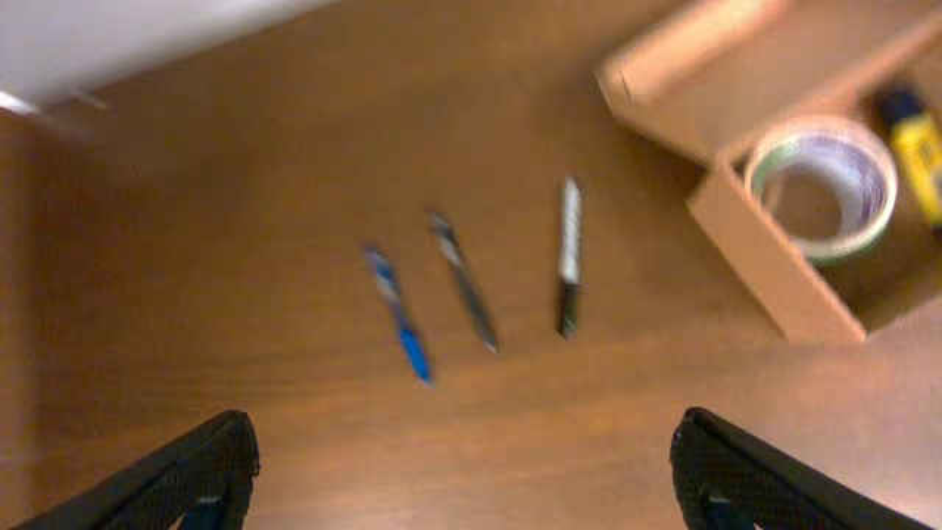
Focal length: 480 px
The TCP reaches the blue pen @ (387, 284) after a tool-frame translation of 3 in to the left, 6 in down and 13 in forward.
